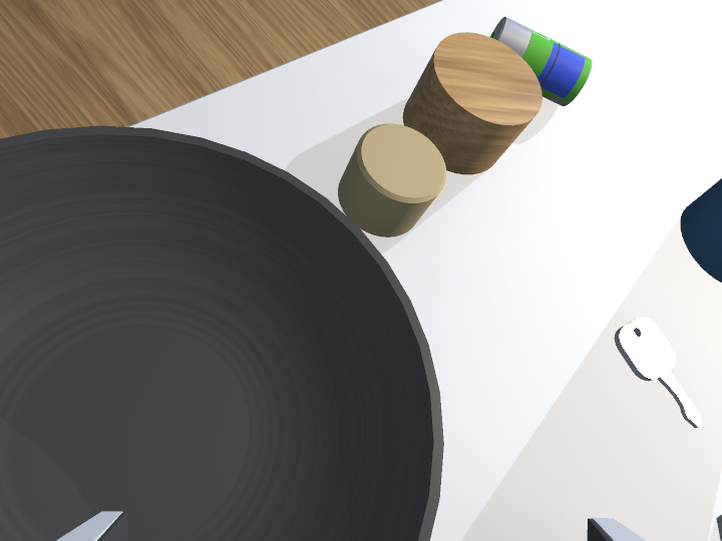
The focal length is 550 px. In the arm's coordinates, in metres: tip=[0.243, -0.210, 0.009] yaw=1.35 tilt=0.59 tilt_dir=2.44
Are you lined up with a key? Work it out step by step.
Key: pixel (654, 361)
Spot straight below the gripper: (314, 537)
Offset right in the image ≈ 0.148 m
Offset up in the image ≈ 0.070 m
Image right, in the arm's axes = (cos(yaw), sin(yaw)) = (cos(1.35), sin(1.35)) = (0.219, 0.976)
Image up, in the arm's axes = (-sin(yaw), cos(yaw)) = (-0.976, 0.219)
Move = offset right × image right + offset up × image up = 0.148 × (0.219, 0.976) + 0.070 × (-0.976, 0.219) = (-0.036, 0.160) m
Target = tip + move = (0.243, -0.210) + (-0.036, 0.160) = (0.207, -0.050) m
Distance to move = √((-0.036)² + 0.160²) = 0.164 m
Lined up (within 0.02 m)? 0.164 ≥ 0.02, so no
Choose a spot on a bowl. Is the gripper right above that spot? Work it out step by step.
Bowl: pixel (202, 351)
Spot straight below the gripper: (314, 537)
Offset right in the image ≈ -0.037 m
Offset up in the image ≈ 0.054 m
Image right, in the arm's axes = (cos(yaw), sin(yaw)) = (cos(1.35), sin(1.35)) = (0.219, 0.976)
Image up, in the arm's axes = (-sin(yaw), cos(yaw)) = (-0.976, 0.219)
Move = offset right × image right + offset up × image up = -0.037 × (0.219, 0.976) + 0.054 × (-0.976, 0.219) = (-0.061, -0.024) m
Target = tip + move = (0.243, -0.210) + (-0.061, -0.024) = (0.182, -0.234) m
Distance to move = √((-0.061)² + (-0.024)²) = 0.066 m
Lined up (within 0.02 m)? 0.066 ≥ 0.02, so no
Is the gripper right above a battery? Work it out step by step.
Battery: pixel (547, 60)
Spot straight below the gripper: (314, 537)
Offset right in the image ≈ 0.106 m
Offset up in the image ≈ 0.214 m
Image right, in the arm's axes = (cos(yaw), sin(yaw)) = (cos(1.35), sin(1.35)) = (0.219, 0.976)
Image up, in the arm's axes = (-sin(yaw), cos(yaw)) = (-0.976, 0.219)
Move = offset right × image right + offset up × image up = 0.106 × (0.219, 0.976) + 0.214 × (-0.976, 0.219) = (-0.186, 0.150) m
Target = tip + move = (0.243, -0.210) + (-0.186, 0.150) = (0.057, -0.060) m
Distance to move = √((-0.186)² + 0.150²) = 0.239 m
Lined up (within 0.02 m)? 0.239 ≥ 0.02, so no
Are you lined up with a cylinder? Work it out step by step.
Cylinder: pixel (391, 179)
Spot straight below the gripper: (314, 537)
Offset right in the image ≈ 0.020 m
Offset up in the image ≈ 0.118 m
Image right, in the arm's axes = (cos(yaw), sin(yaw)) = (cos(1.35), sin(1.35)) = (0.219, 0.976)
Image up, in the arm's axes = (-sin(yaw), cos(yaw)) = (-0.976, 0.219)
Move = offset right × image right + offset up × image up = 0.020 × (0.219, 0.976) + 0.118 × (-0.976, 0.219) = (-0.111, 0.045) m
Target = tip + move = (0.243, -0.210) + (-0.111, 0.045) = (0.132, -0.165) m
Distance to move = √((-0.111)² + 0.045²) = 0.120 m
Lined up (within 0.02 m)? 0.120 ≥ 0.02, so no
